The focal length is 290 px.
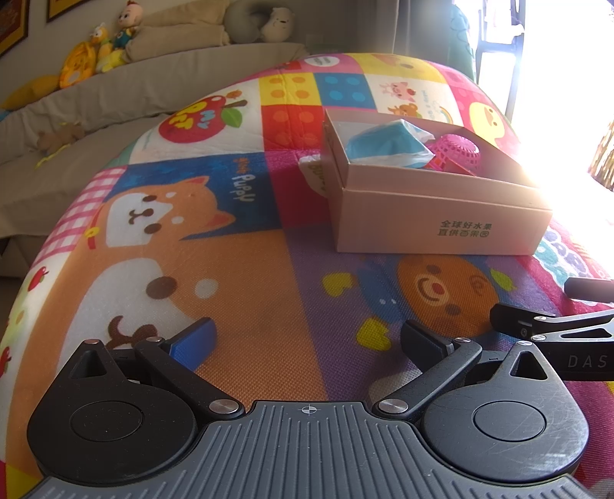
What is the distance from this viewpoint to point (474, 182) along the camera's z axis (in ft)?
0.57

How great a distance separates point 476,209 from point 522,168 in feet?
0.38

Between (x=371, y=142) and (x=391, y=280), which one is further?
(x=371, y=142)

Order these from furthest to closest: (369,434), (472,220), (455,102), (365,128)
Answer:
(455,102) → (365,128) → (472,220) → (369,434)

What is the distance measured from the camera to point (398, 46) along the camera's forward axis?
678 millimetres

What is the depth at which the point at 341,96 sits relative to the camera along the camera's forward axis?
440mm

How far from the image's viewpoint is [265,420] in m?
0.06

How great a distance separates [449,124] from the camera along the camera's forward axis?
1.010 ft

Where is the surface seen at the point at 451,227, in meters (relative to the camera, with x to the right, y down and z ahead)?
(0.107, -0.019, 0.194)

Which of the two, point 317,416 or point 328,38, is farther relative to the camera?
point 328,38

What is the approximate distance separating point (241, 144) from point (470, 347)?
14.96 inches

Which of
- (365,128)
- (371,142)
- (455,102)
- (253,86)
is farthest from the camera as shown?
(455,102)

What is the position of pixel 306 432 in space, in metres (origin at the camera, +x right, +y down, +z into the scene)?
(0.000, 0.039, 0.054)

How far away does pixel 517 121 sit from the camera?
2021 millimetres

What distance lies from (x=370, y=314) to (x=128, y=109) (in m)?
1.32

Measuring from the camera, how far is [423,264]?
20.4cm

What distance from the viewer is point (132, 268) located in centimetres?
18.8

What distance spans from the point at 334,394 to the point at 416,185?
136mm

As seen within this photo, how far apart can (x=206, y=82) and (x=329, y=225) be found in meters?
1.07

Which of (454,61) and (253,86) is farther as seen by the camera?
(454,61)

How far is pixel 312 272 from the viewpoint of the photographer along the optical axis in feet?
0.64

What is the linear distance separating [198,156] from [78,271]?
238 mm

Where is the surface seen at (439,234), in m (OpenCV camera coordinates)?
(0.098, -0.014, 0.198)
